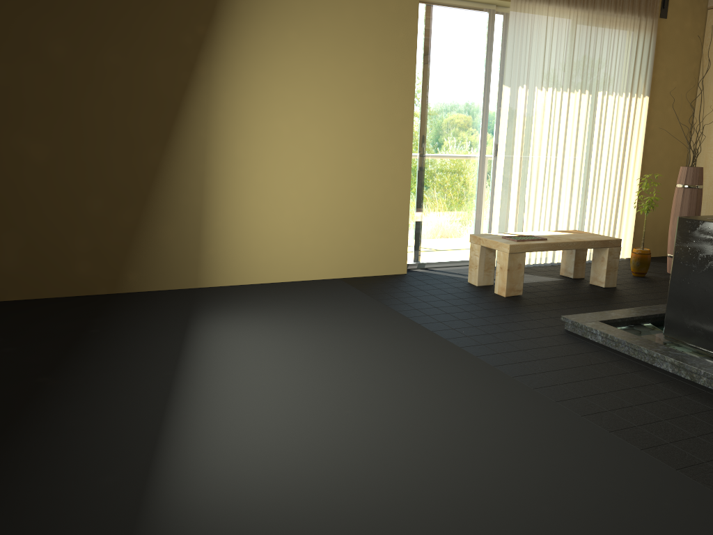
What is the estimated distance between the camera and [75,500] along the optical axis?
1.92 metres

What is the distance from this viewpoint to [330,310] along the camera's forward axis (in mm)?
4134

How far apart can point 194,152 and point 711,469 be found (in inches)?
143

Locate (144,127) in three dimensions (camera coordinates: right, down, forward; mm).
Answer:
(-1466, -900, 4268)

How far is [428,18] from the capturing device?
203 inches

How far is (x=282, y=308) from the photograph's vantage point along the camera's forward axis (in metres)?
4.13

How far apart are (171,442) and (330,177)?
294 cm

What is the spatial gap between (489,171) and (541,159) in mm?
474

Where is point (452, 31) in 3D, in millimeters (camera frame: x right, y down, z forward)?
(818, -1933, 5274)

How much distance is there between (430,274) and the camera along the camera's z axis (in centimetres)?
535

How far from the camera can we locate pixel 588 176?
590 centimetres

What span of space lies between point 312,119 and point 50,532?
3.55 metres

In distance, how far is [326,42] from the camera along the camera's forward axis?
4.68 metres

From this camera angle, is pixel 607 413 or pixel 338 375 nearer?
pixel 607 413

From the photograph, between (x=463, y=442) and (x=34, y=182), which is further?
(x=34, y=182)

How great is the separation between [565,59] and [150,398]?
15.2 feet

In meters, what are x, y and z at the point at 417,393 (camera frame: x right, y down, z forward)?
(0.28, 0.62, 2.81)

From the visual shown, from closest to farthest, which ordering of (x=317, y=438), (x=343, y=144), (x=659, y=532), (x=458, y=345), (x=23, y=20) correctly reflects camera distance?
(x=659, y=532), (x=317, y=438), (x=458, y=345), (x=23, y=20), (x=343, y=144)

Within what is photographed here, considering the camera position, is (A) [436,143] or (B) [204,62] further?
(A) [436,143]

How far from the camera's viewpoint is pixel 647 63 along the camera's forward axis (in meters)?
5.95

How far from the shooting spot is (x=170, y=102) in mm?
4305

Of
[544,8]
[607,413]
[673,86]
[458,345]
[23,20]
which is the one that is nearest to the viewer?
[607,413]

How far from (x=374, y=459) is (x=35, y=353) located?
197cm
